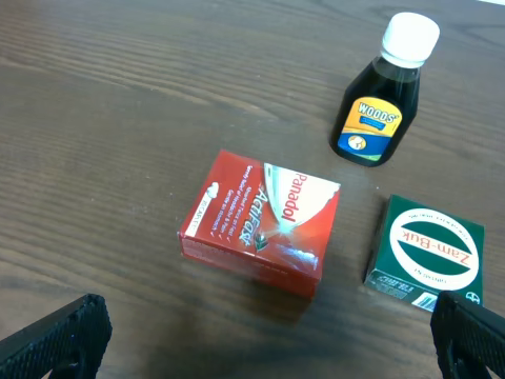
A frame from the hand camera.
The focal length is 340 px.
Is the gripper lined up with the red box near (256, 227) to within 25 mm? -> No.
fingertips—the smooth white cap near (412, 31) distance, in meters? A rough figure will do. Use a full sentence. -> The distance from the fingertips to the smooth white cap near (412, 31) is 0.19 m.
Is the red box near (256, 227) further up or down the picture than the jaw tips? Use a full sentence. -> In the picture, the red box near (256, 227) appears further up.
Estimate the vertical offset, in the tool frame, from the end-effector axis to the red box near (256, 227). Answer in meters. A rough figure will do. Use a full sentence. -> For the arm to point straight at the red box near (256, 227), its up/down shift in the tool frame is 0.04 m down.
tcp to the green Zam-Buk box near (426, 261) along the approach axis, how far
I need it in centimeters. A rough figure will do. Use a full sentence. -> Along where the gripper points, the separation between its tips and the green Zam-Buk box near (426, 261) is 10 cm.
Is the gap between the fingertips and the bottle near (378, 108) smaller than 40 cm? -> Yes.
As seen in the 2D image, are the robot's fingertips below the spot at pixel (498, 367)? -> No.
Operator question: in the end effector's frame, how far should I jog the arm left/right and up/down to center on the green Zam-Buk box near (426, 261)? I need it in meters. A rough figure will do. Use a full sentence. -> In the end effector's frame, pointing the fingers straight at the green Zam-Buk box near (426, 261) calls for a shift of 0.10 m right and 0.06 m down.
